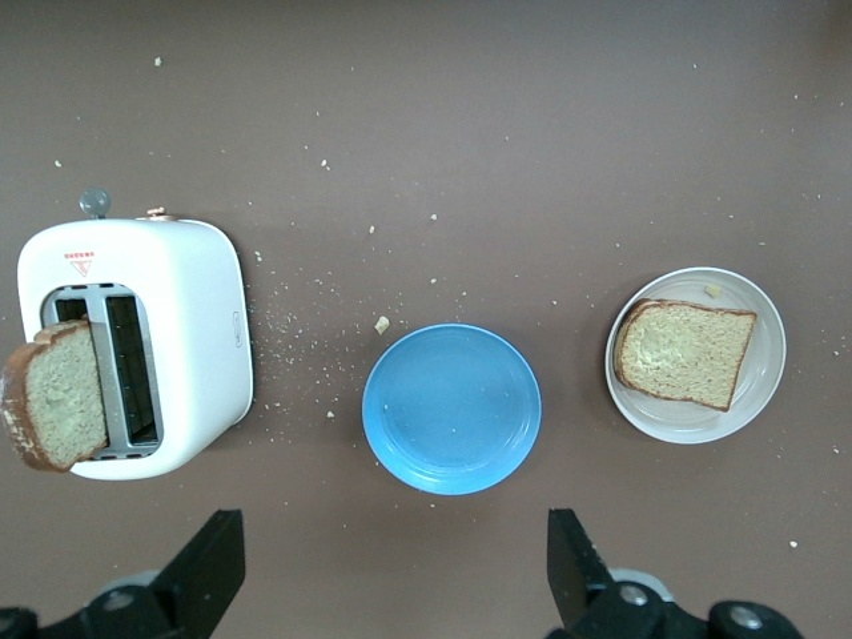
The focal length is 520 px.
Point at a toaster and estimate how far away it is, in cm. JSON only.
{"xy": [155, 280], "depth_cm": 41.1}
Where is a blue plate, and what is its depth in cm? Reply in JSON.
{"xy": [450, 412], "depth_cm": 58.8}
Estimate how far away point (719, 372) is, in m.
0.567
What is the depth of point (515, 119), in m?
0.542
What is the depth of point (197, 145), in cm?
54.9
